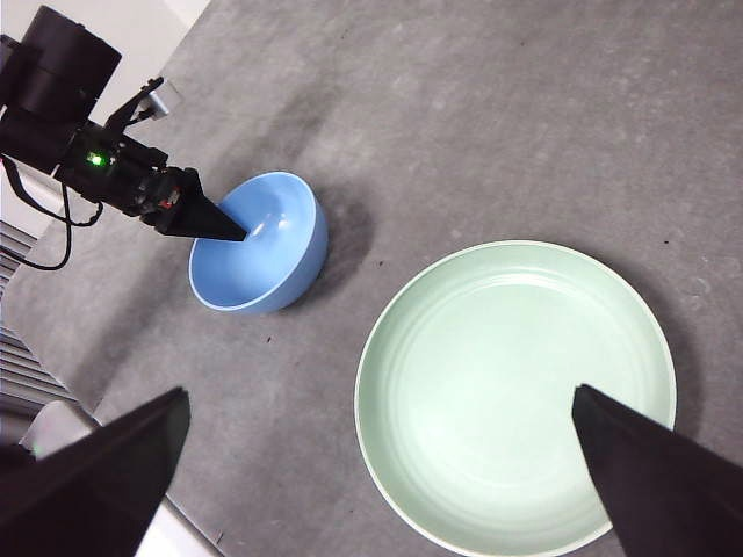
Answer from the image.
Approach-axis distance from fingertips to the plate at column 511, row 389, please. Report lengths in cm. Roughly is fine.
Answer: Roughly 19 cm.
How far is the bowl at column 261, row 244 in front of your fingers, counting only the gripper's forward direction? Report lengths in cm. Roughly is fine.
Answer: Estimated 38 cm.
How far laterally do the gripper fingers have to travel to be aligned with the bowl at column 261, row 244? Report lengths in cm. Roughly is fine.
Answer: It comes to 11 cm to the left.
Does the end effector need a leftward or rightward shift to align with the plate at column 511, row 389?
Answer: Right!
